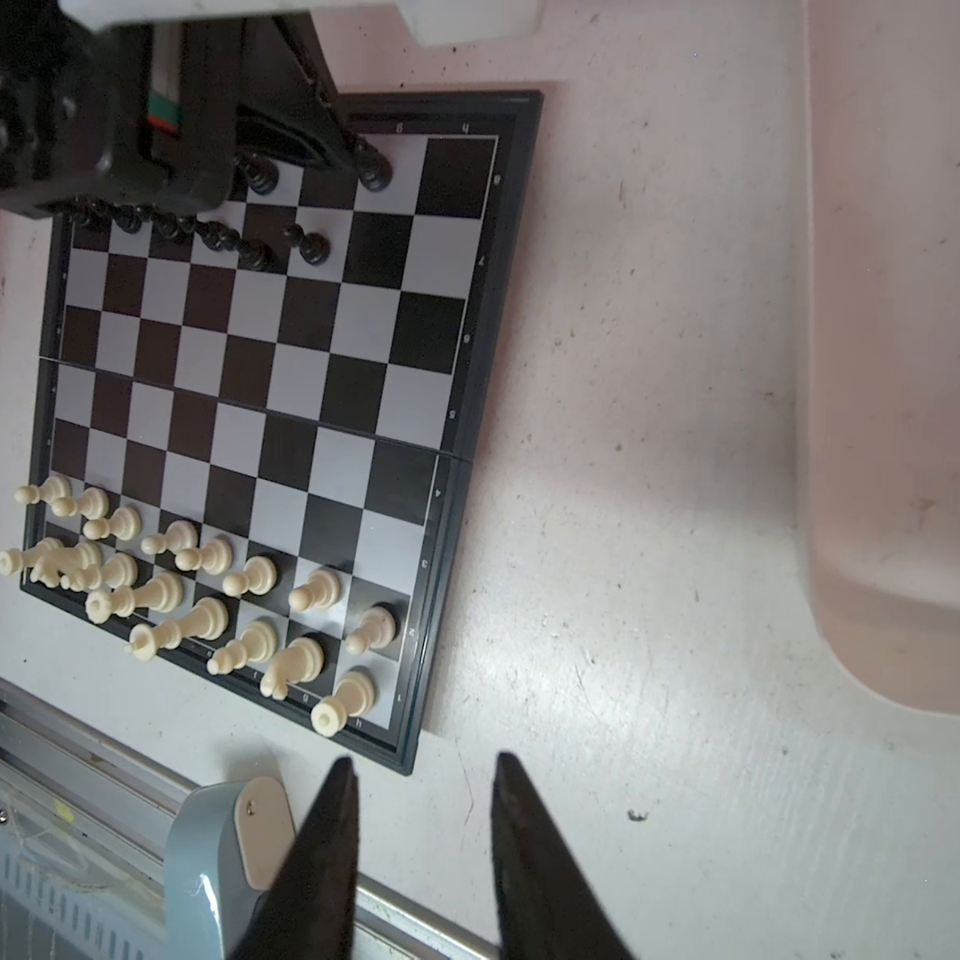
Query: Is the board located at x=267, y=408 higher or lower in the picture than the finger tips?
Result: The board located at x=267, y=408 is higher in the picture.
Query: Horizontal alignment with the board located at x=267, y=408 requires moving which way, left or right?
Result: It's left for the board.
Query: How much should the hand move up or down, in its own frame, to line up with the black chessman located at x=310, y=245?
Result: It's 0.068 m up.
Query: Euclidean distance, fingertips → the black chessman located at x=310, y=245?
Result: Around 0.192 m, I'd say.
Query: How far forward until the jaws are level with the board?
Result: Close to 0.165 m.
